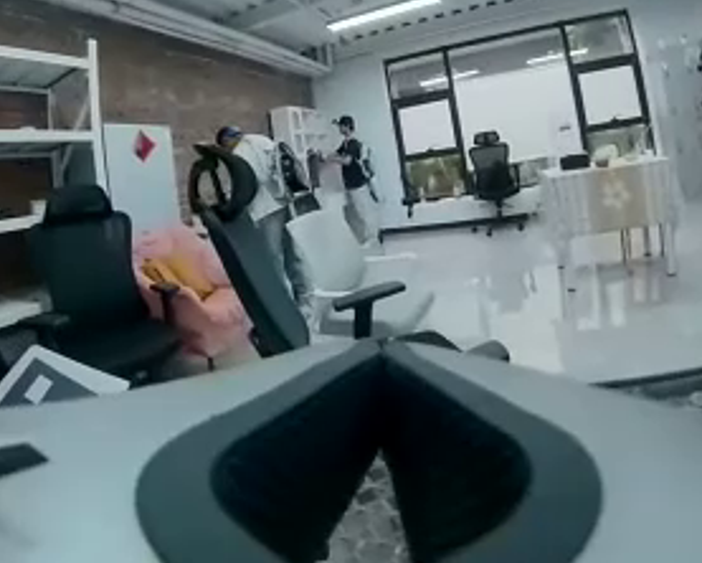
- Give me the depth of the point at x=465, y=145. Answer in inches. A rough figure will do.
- 137 in.
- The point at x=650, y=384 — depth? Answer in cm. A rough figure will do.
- 49 cm.
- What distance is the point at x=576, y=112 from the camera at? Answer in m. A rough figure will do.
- 3.07 m.
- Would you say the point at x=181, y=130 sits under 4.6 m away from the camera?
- Yes.
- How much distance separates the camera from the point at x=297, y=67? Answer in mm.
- 3406 mm.
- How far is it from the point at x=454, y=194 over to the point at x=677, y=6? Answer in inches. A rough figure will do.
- 115 in.
